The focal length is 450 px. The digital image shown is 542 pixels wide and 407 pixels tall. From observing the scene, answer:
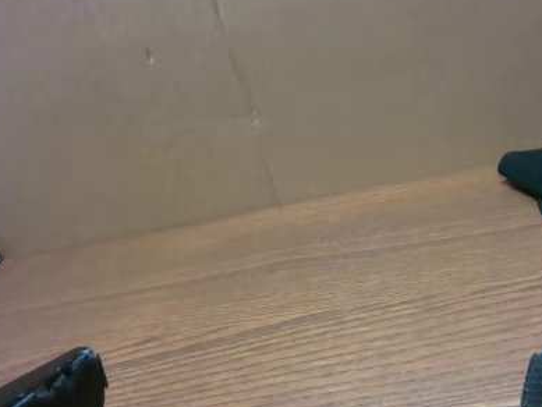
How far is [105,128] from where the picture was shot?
0.631 meters

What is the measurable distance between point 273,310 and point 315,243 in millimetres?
119

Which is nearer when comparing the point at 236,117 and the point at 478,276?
the point at 478,276

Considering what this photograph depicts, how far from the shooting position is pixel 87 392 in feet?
0.302

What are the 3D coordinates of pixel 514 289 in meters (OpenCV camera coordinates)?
(0.206, 0.072, 0.362)

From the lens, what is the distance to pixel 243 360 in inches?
15.10

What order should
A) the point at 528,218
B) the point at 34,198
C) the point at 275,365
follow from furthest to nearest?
the point at 34,198 > the point at 528,218 > the point at 275,365

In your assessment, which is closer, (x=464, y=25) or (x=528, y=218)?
(x=528, y=218)

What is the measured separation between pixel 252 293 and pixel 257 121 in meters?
0.240

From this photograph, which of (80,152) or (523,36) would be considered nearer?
(523,36)

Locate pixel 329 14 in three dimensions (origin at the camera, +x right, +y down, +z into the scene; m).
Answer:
(0.070, -0.223, 0.530)

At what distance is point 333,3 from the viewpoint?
1.717ft

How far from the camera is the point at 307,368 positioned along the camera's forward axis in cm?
35.1

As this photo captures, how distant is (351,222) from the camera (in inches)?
21.63

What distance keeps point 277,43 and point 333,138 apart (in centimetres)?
13.9

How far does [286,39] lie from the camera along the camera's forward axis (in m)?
0.549

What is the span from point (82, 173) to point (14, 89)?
134 millimetres

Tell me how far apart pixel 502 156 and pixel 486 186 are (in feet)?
0.231

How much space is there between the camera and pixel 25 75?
60.9cm

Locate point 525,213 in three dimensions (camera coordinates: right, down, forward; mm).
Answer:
(271, 11, 456)

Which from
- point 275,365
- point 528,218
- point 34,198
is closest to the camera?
point 275,365

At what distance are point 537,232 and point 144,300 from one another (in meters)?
0.424

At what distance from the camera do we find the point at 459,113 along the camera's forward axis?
561 millimetres
